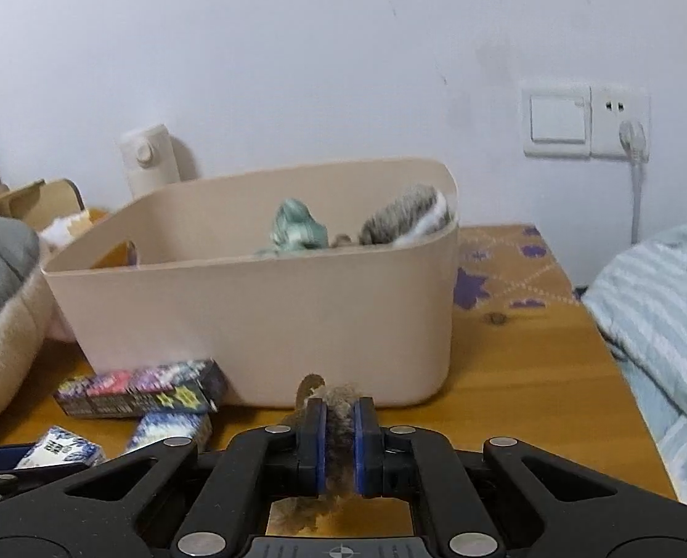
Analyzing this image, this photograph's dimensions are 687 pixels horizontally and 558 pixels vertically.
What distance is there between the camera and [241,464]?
0.264 ft

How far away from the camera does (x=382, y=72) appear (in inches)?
19.11

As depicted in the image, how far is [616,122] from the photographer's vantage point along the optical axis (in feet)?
1.510

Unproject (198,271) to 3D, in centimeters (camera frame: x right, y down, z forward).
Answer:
(-7.8, -0.4, 23.8)

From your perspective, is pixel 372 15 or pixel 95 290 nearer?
pixel 95 290

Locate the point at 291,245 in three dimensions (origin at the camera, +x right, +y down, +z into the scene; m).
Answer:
(-0.034, -0.022, 0.302)

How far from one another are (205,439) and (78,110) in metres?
0.521

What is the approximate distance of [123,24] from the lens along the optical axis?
482mm

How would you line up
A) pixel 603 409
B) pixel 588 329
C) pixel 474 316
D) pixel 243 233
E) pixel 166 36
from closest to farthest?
pixel 603 409 → pixel 588 329 → pixel 474 316 → pixel 243 233 → pixel 166 36

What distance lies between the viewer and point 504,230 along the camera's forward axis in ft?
1.725

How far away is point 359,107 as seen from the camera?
0.508 meters

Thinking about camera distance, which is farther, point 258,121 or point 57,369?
point 258,121

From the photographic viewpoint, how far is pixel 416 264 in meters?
0.229

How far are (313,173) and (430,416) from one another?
0.242 metres

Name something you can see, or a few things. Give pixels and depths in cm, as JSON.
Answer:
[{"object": "scrunchie", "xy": [328, 408], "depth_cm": 12.3}]

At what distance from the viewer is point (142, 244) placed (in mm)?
420

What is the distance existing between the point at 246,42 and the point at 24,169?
418 millimetres

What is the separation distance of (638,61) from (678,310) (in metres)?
0.319
